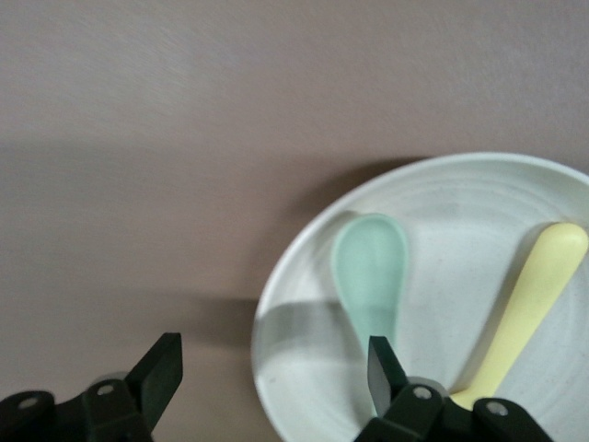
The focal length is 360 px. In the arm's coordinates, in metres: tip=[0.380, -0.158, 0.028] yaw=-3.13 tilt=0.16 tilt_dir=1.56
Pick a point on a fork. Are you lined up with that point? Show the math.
Fork: at (534, 304)
Spot straight below the gripper: (277, 330)
Error right in the image ≈ 0.136 m
Error up in the image ≈ 0.011 m
Image right, in the arm's axes = (cos(yaw), sin(yaw)) = (cos(-3.13), sin(-3.13)) = (-1.000, -0.012)
Image up, in the arm's axes = (-sin(yaw), cos(yaw)) = (0.012, -1.000)
Move = error right × image right + error up × image up = 0.136 × (-1.000, -0.012) + 0.011 × (0.012, -1.000) = (-0.136, -0.013) m
Goal = tip + move = (0.380, -0.158) + (-0.136, -0.013) = (0.244, -0.171) m
Length of the move = √((-0.136)² + (-0.013)²) = 0.137 m
Lined up (within 0.02 m)? 0.137 ≥ 0.02, so no
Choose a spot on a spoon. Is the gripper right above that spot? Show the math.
Spoon: at (371, 276)
Spot straight below the gripper: (277, 330)
Error right in the image ≈ 0.049 m
Error up in the image ≈ 0.029 m
Image right, in the arm's axes = (cos(yaw), sin(yaw)) = (cos(-3.13), sin(-3.13)) = (-1.000, -0.012)
Image up, in the arm's axes = (-sin(yaw), cos(yaw)) = (0.012, -1.000)
Move = error right × image right + error up × image up = 0.049 × (-1.000, -0.012) + 0.029 × (0.012, -1.000) = (-0.049, -0.030) m
Goal = tip + move = (0.380, -0.158) + (-0.049, -0.030) = (0.331, -0.188) m
Length of the move = √((-0.049)² + (-0.030)²) = 0.057 m
Lined up (within 0.02 m)? 0.057 ≥ 0.02, so no
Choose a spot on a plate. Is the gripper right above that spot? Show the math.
Plate: at (459, 212)
Spot straight below the gripper: (277, 330)
Error right in the image ≈ 0.094 m
Error up in the image ≈ 0.061 m
Image right, in the arm's axes = (cos(yaw), sin(yaw)) = (cos(-3.13), sin(-3.13)) = (-1.000, -0.012)
Image up, in the arm's axes = (-sin(yaw), cos(yaw)) = (0.012, -1.000)
Move = error right × image right + error up × image up = 0.094 × (-1.000, -0.012) + 0.061 × (0.012, -1.000) = (-0.093, -0.062) m
Goal = tip + move = (0.380, -0.158) + (-0.093, -0.062) = (0.287, -0.220) m
Length of the move = √((-0.093)² + (-0.062)²) = 0.112 m
Lined up (within 0.02 m)? 0.112 ≥ 0.02, so no
